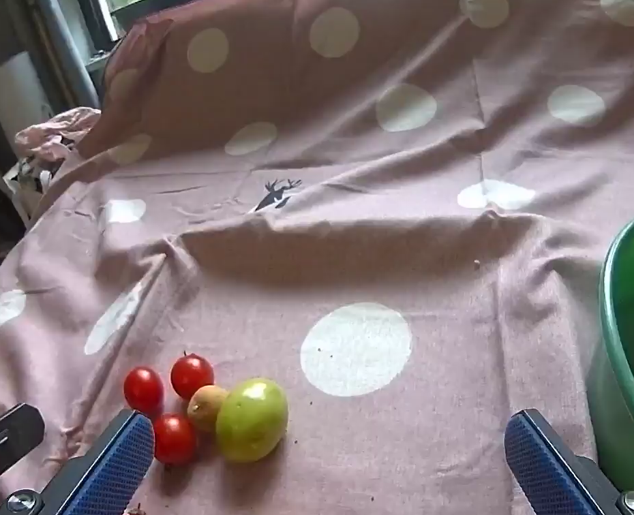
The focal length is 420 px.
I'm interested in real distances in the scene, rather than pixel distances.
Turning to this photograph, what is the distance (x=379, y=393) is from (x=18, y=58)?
3.899 feet

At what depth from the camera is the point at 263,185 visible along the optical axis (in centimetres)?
41.6

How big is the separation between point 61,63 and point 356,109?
38.83 inches

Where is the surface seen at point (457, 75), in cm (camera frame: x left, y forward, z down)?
(-15.7, 43.0, -21.1)

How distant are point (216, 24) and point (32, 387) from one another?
1.703 feet

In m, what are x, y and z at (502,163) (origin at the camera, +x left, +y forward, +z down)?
(-0.172, 0.359, -0.090)

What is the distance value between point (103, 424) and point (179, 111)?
46.6 cm

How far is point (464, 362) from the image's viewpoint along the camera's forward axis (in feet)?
0.70

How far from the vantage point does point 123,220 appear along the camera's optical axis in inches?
16.21

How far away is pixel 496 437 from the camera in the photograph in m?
0.17

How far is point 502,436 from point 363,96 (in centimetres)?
39.8

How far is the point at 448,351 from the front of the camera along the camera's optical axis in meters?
0.23

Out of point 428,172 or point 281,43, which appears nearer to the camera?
point 428,172

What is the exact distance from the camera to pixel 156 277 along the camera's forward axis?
11.75 inches

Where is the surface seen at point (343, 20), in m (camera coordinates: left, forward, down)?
(-0.032, 0.482, -0.309)

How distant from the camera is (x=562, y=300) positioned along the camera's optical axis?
0.648 feet

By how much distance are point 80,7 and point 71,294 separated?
1225 mm

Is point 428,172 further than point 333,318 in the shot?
Yes

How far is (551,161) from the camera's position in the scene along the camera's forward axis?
35.0 cm

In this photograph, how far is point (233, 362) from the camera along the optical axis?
259mm

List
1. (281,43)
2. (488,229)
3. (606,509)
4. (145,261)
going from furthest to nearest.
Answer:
(281,43) → (145,261) → (488,229) → (606,509)

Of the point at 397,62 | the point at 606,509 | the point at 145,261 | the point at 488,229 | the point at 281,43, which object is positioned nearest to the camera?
the point at 606,509
